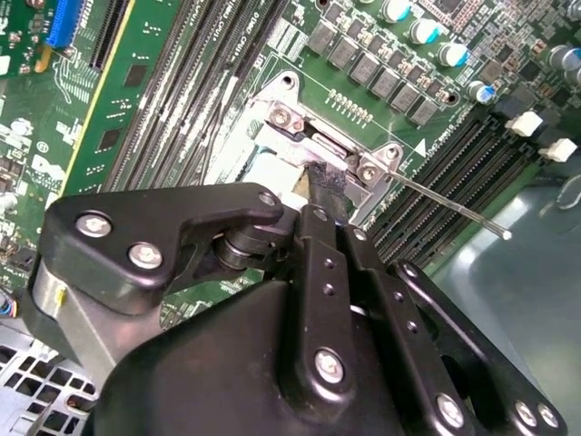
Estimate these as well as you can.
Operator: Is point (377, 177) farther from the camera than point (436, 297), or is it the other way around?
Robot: point (377, 177)
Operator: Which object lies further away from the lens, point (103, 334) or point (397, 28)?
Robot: point (397, 28)
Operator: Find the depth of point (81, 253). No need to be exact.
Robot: 0.06 m
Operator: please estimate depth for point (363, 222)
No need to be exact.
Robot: 0.18 m
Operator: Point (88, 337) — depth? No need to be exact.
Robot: 0.06 m
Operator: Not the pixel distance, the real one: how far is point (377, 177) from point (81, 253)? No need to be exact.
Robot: 0.13 m
